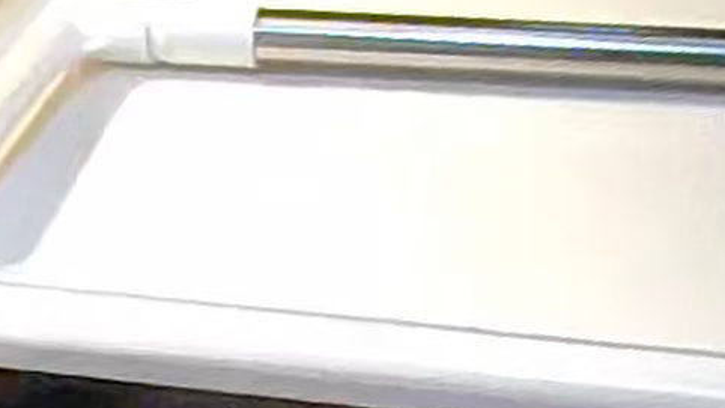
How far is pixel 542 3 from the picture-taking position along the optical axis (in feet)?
1.956

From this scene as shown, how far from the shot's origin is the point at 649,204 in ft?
1.316

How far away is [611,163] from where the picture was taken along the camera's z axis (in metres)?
0.415

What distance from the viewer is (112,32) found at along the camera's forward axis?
1.491 ft

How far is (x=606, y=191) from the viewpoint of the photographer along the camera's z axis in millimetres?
408

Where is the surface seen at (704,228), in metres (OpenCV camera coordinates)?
(0.113, 0.008, 0.389)

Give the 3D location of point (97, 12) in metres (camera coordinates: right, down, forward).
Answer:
(-0.100, -0.072, 0.461)

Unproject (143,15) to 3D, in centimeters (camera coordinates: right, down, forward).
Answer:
(-8.3, -7.2, 46.3)

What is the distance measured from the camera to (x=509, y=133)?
430mm

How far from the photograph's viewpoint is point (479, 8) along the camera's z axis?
0.565m

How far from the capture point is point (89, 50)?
454mm

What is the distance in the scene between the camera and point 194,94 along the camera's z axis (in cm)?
44.5
